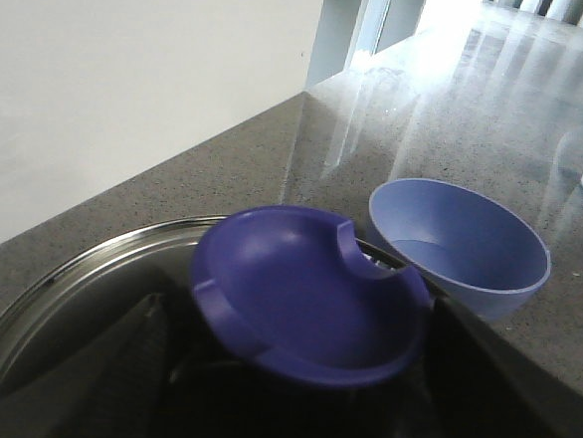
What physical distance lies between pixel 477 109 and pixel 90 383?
85.6 centimetres

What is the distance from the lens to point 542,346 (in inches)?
15.60

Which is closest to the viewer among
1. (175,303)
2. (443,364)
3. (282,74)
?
(443,364)

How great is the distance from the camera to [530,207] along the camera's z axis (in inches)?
22.97

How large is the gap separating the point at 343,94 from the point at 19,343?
26.33 inches

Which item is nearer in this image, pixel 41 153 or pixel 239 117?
pixel 41 153

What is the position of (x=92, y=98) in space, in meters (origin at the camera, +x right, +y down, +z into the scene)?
(-0.153, -0.093, 0.378)

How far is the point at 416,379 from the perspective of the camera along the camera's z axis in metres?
0.159

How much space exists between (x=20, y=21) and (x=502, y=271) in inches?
16.08

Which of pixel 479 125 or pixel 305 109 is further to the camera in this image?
pixel 479 125

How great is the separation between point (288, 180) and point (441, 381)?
423 mm

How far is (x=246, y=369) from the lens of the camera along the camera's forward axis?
17.4cm

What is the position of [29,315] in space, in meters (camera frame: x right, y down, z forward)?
(-0.083, 0.030, 0.162)

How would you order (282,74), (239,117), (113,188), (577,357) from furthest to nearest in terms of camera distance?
(282,74) > (239,117) > (113,188) > (577,357)

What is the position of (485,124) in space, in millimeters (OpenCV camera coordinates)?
(310, -151, 775)

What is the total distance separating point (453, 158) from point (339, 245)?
1.826ft

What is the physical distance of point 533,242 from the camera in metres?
0.401

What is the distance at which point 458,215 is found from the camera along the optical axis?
46.6cm

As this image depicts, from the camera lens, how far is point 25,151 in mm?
348

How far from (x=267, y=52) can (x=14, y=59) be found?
332 millimetres

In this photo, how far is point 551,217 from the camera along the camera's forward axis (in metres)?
0.574

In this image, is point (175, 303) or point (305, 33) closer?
point (175, 303)

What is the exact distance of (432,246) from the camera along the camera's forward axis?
18.43 inches
